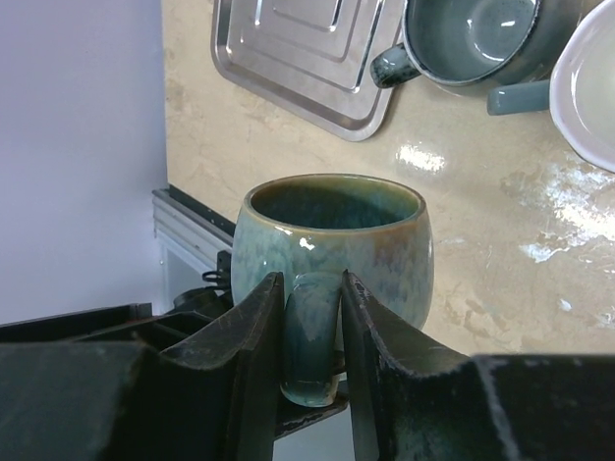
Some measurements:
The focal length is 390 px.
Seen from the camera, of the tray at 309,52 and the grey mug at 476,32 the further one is the tray.
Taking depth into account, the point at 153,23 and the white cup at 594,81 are 57.1cm apart.
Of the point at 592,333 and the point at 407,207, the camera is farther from the point at 592,333.
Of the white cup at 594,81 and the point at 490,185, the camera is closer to the white cup at 594,81.
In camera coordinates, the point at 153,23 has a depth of 56.0cm.
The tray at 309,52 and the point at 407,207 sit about 25.8cm from each other.
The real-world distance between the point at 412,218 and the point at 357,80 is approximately 23.7cm.
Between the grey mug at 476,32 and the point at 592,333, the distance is 25.0cm.
